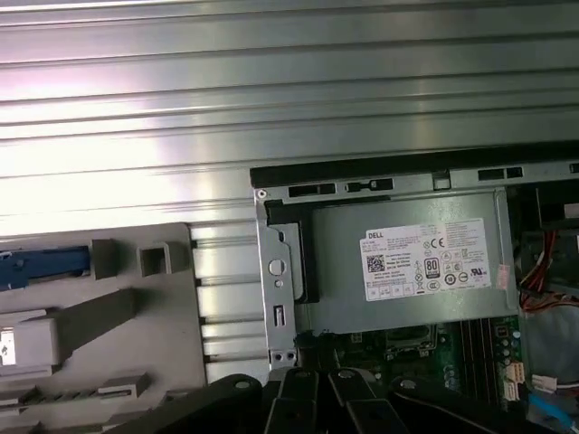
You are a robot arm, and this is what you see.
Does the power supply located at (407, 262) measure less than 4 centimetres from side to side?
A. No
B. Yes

A

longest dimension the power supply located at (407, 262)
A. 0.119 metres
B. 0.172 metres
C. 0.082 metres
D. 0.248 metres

A

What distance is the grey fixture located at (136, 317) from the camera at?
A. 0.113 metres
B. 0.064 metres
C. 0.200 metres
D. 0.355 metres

D

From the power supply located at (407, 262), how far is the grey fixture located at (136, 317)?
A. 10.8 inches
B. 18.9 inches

A

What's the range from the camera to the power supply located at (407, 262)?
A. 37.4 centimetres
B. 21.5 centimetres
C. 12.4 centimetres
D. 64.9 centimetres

B

